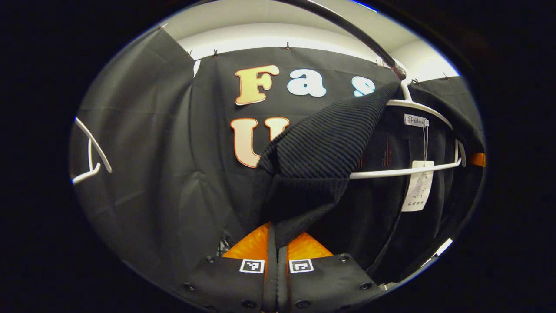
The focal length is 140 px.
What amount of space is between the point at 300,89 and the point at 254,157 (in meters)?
0.524

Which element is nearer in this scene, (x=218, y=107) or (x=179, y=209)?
(x=179, y=209)

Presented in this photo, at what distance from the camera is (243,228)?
2.874 ft

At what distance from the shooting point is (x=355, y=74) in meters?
0.654

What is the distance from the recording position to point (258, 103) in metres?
0.733

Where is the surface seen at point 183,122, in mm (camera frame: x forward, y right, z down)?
(667, -559, -245)

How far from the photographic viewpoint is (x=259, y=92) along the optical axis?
72.5 centimetres

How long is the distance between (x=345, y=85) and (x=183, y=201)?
1.254m

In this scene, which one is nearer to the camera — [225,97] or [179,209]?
[179,209]

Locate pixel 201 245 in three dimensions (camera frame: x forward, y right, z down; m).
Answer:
(0.636, -0.496, 0.642)

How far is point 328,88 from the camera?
0.699 metres

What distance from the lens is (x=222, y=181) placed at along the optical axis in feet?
2.703

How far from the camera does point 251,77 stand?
28.26 inches

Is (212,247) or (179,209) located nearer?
(179,209)

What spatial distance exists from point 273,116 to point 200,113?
0.464 meters

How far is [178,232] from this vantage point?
52.4cm

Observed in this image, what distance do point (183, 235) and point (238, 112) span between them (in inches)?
35.54
